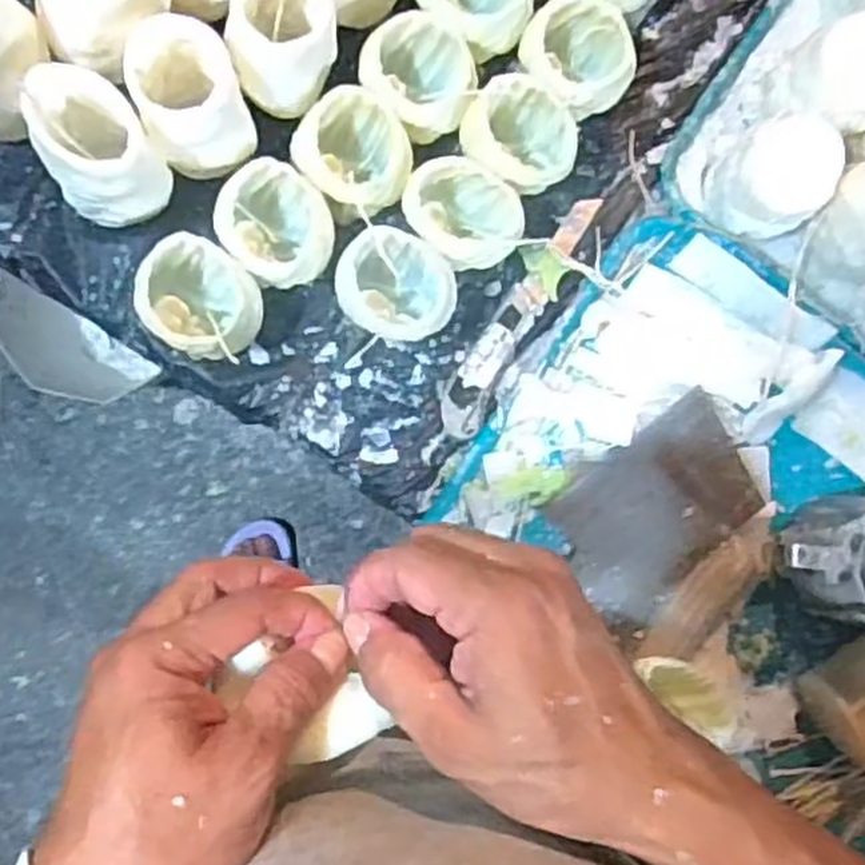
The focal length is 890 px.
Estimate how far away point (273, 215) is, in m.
0.566
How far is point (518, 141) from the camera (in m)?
0.593
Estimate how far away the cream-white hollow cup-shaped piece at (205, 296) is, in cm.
57.6
